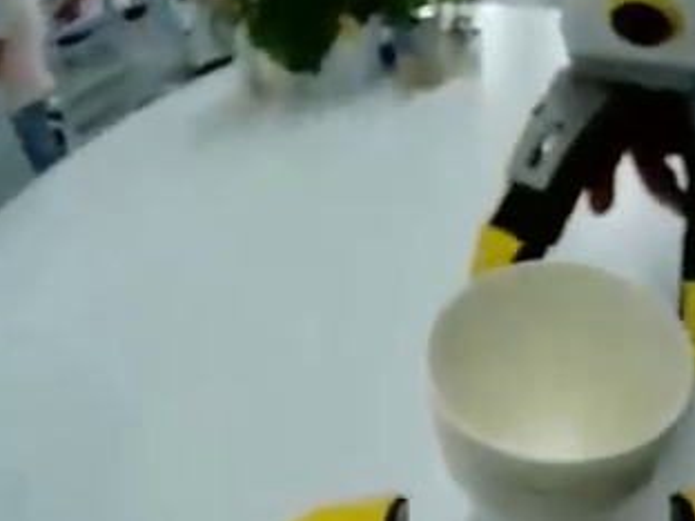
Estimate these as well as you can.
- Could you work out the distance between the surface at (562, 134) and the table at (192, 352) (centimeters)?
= 27.8
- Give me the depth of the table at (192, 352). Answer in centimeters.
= 32.9
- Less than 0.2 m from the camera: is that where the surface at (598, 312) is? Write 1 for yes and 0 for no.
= 1
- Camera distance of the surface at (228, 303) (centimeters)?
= 36.5
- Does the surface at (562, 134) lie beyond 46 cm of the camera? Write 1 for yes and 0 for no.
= 0
